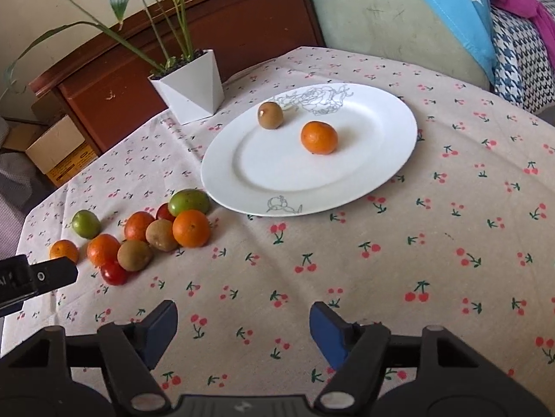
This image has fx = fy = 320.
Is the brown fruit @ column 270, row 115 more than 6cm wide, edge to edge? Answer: no
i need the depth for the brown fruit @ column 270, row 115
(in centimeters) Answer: 30.7cm
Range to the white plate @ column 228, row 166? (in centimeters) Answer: 29.9cm
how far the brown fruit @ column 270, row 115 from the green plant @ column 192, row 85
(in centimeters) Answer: 14.8cm
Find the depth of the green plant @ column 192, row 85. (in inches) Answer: 15.4in
